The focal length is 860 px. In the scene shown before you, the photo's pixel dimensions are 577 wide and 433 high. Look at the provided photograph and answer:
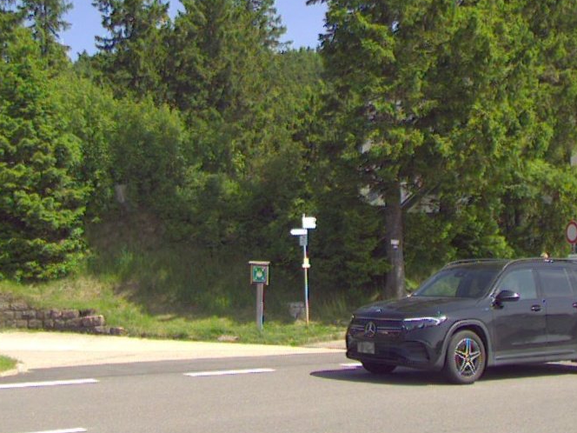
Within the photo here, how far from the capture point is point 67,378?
10608 millimetres

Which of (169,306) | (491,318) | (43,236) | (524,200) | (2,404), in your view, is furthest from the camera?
(524,200)

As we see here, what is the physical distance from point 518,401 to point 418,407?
136 cm

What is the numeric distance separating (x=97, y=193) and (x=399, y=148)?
11813mm

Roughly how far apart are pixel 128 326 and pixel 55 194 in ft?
26.6

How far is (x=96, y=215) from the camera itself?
30722 mm

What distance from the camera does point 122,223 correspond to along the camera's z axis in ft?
100

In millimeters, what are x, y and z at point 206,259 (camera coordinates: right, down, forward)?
(-2846, 1418, 29144)

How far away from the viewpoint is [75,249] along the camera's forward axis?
29.5 meters

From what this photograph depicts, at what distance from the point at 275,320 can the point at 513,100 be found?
10.5 meters

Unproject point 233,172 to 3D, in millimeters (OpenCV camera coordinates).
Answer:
(-2333, -1735, 35273)

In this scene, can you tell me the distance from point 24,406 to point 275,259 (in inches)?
818

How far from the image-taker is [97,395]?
919 centimetres

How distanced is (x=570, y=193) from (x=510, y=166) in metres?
3.43

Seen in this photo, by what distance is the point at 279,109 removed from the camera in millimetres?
72627

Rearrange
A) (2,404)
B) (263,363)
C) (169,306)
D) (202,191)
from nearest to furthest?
(2,404) → (263,363) → (169,306) → (202,191)

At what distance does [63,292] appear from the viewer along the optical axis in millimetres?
28001

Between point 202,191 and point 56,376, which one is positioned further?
point 202,191

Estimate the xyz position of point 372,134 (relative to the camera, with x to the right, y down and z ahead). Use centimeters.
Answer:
(229, -221, 2467)

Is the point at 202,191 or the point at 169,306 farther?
the point at 202,191

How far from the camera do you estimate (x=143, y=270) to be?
2854 centimetres

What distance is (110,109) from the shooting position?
3283 cm

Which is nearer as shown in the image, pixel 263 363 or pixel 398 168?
pixel 263 363
